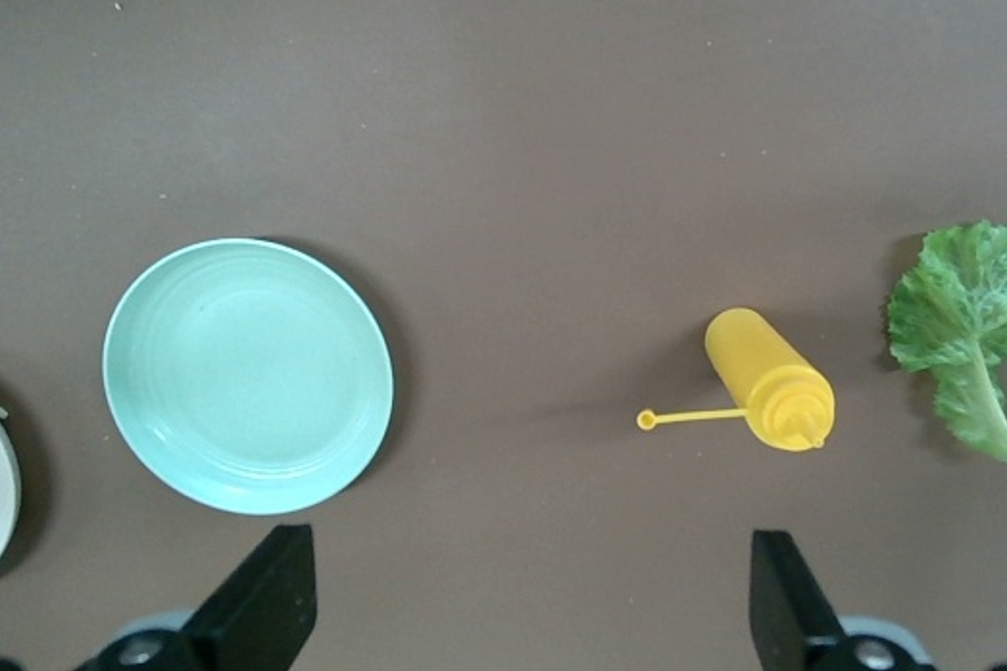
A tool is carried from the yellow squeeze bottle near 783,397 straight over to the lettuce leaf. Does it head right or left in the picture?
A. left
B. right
B. right

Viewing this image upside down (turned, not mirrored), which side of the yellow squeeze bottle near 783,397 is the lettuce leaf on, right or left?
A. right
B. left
B. left

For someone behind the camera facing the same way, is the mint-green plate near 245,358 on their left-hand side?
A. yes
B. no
A. yes

